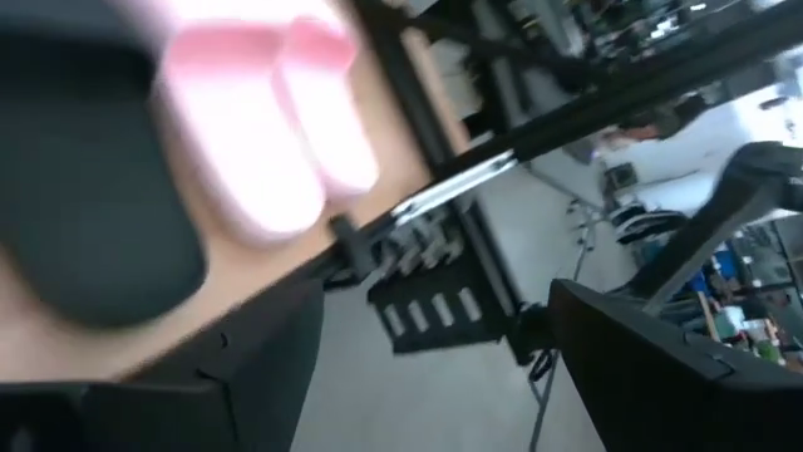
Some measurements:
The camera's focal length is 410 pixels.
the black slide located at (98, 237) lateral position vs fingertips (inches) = left by 6.2
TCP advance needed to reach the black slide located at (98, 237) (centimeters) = 8.1
